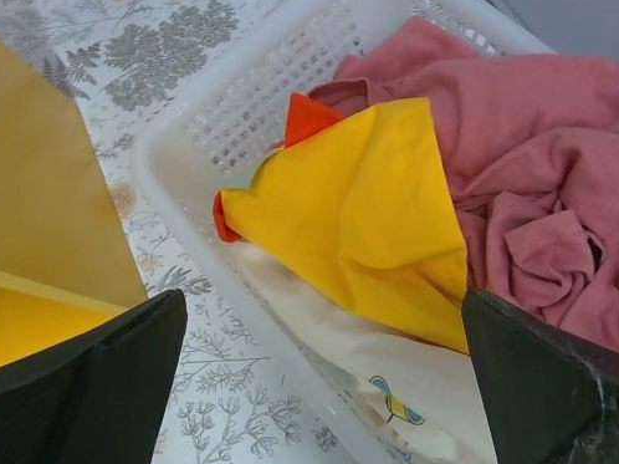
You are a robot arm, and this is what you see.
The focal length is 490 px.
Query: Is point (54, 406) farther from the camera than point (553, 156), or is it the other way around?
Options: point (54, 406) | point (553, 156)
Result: point (553, 156)
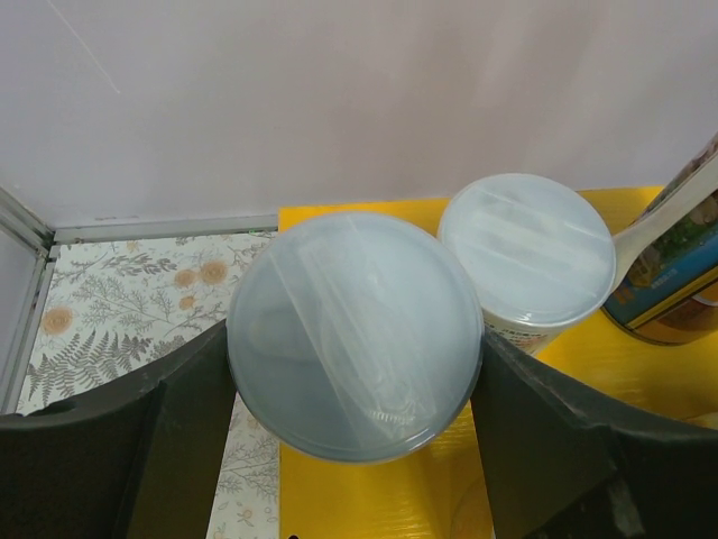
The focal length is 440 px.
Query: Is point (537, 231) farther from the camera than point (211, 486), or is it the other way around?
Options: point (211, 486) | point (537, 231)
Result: point (537, 231)
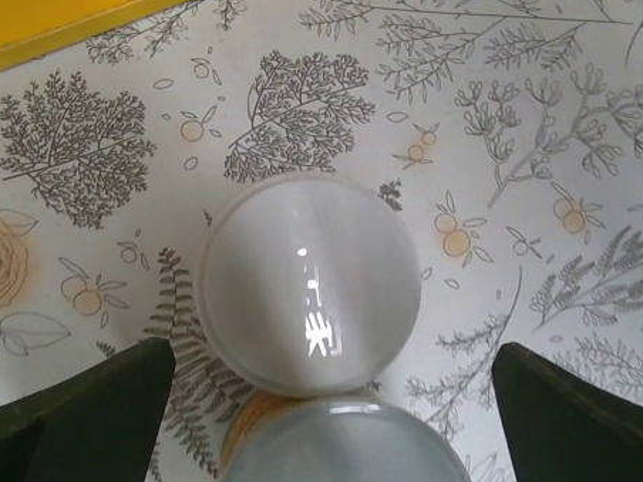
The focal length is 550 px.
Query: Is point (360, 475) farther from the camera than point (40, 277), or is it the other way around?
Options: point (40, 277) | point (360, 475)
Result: point (40, 277)
